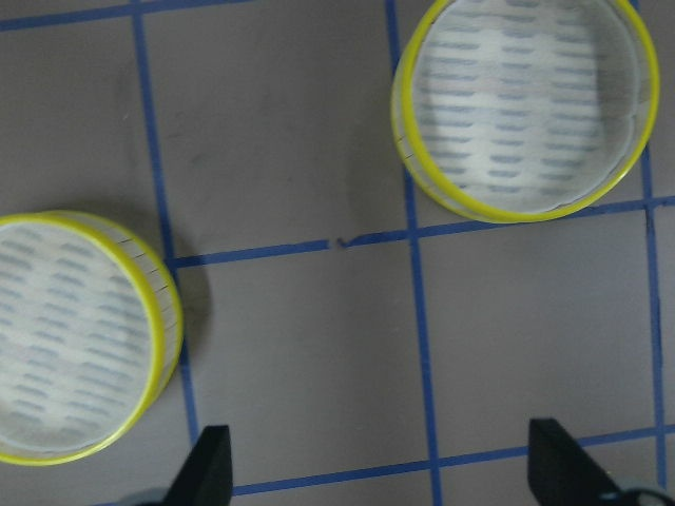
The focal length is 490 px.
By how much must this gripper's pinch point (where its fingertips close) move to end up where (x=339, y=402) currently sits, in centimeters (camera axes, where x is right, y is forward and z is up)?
(-1.6, 33.3, -9.4)

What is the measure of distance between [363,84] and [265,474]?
1.319 feet

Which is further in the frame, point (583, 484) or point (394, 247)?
point (394, 247)

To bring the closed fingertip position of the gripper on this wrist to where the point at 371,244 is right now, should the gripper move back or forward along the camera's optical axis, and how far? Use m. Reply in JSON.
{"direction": "forward", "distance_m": 0.321}

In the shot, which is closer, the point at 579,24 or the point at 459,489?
the point at 579,24

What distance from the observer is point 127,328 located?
1.478 ft

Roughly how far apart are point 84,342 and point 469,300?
370 mm

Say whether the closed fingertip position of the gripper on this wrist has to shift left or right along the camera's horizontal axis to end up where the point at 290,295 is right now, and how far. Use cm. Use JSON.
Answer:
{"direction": "left", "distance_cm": 6.3}

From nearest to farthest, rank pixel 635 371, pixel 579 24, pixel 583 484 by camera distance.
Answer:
pixel 583 484 → pixel 579 24 → pixel 635 371

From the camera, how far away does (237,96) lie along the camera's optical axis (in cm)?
46.2

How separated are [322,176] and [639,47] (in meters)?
0.302

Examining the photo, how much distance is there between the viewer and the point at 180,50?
457mm

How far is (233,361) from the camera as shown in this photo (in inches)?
19.08

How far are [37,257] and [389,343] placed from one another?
33.8 centimetres

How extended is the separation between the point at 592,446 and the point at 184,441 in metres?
0.420

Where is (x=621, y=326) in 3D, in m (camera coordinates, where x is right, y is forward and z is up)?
(0.284, 0.497, -0.078)

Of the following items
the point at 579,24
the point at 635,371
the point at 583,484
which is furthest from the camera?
the point at 635,371

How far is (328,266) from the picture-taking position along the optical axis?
1.576ft

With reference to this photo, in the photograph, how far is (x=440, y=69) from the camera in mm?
447

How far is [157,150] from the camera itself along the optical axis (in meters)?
0.464

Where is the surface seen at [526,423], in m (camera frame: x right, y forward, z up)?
(0.188, 0.502, -0.179)

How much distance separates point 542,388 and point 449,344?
108mm

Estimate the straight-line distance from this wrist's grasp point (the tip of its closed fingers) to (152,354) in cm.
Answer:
31.3

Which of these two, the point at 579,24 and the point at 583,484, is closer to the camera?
the point at 583,484

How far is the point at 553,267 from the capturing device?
0.490m

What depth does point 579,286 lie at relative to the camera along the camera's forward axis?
49.2cm

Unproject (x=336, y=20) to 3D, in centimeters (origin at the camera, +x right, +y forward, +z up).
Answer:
(-0.7, 46.2, 21.8)
